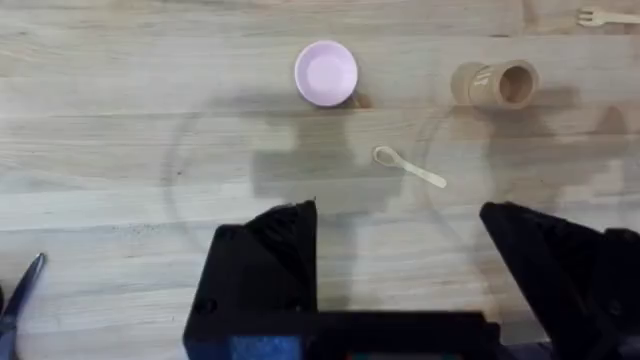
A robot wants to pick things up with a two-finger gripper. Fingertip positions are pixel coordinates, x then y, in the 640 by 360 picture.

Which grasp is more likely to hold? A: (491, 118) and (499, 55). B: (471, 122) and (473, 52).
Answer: A

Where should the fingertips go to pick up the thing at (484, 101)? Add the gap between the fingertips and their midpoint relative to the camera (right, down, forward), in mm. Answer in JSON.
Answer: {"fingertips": [[497, 55], [504, 118]], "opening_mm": 78, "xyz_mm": [232, -122, 460]}

